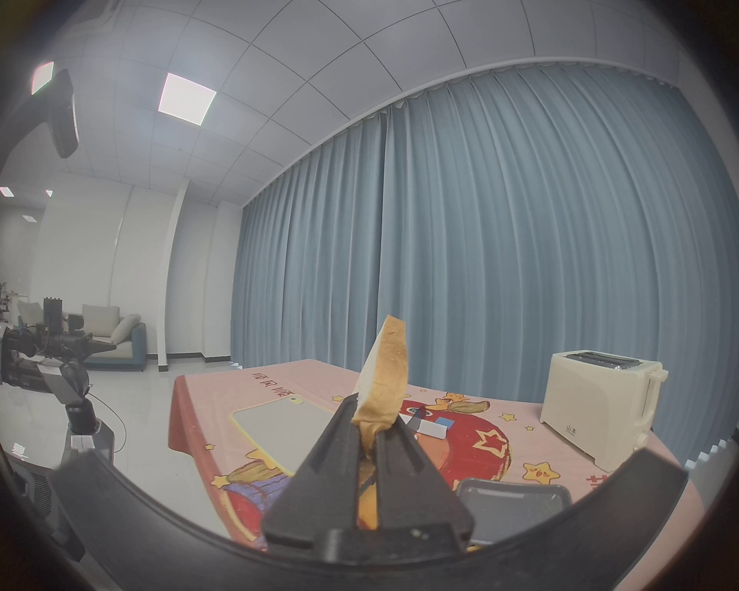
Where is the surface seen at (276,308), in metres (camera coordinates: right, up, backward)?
(-1.017, -0.146, -2.069)

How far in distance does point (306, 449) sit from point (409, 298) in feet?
3.21

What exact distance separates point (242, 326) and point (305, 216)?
6.348 feet

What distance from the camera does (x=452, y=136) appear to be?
3.526ft

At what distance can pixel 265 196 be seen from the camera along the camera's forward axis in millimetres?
2683

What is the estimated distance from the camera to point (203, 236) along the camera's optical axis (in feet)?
9.68

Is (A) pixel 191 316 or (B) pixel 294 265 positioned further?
(A) pixel 191 316

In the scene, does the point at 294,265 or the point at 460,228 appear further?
the point at 294,265

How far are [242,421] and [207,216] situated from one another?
425.2 centimetres

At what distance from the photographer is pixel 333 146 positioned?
1814 millimetres

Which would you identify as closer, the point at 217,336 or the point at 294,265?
the point at 294,265

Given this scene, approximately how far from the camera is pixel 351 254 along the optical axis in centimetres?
143.4

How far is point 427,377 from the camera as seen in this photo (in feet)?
3.58

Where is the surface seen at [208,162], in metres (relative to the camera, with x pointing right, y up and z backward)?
(-2.208, 1.825, -1.948)

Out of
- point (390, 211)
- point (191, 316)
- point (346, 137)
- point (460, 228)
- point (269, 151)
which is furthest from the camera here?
point (191, 316)

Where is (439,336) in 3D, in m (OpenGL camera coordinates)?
(0.387, -0.225, -1.061)

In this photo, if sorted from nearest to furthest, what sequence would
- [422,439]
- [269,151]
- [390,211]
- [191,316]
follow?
[422,439] → [390,211] → [269,151] → [191,316]

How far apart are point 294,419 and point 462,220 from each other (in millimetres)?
1175

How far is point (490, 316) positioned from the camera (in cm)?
90.4

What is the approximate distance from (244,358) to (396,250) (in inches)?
104.93

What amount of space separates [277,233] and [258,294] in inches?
32.33

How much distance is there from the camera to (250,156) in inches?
79.85

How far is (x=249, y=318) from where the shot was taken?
2520mm
